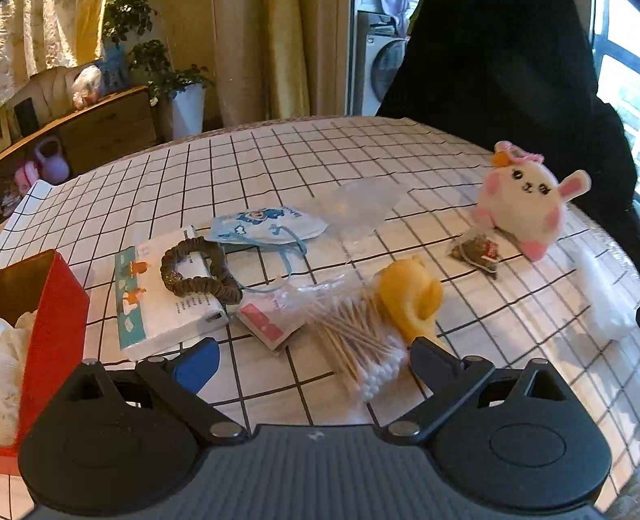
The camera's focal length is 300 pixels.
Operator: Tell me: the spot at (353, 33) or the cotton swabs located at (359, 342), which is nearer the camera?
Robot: The cotton swabs located at (359, 342).
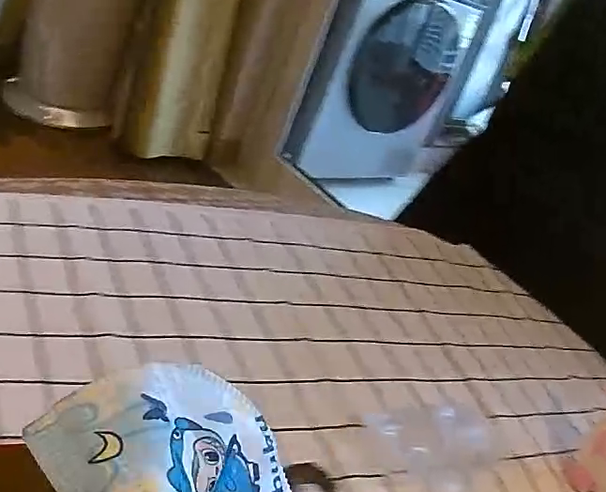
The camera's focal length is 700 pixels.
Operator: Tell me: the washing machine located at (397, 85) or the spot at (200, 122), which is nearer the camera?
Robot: The spot at (200, 122).
